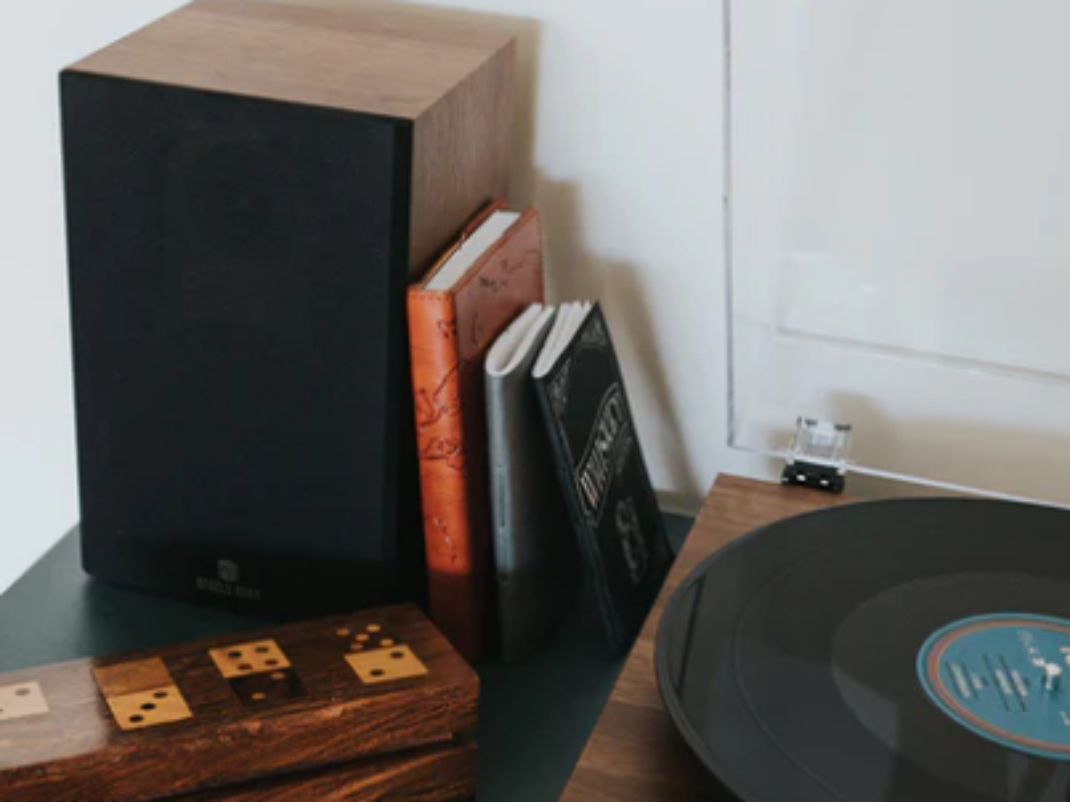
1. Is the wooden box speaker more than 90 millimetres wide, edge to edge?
Yes.
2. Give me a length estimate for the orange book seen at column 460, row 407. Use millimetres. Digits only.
182
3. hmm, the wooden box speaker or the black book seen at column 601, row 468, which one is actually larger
wooden box speaker
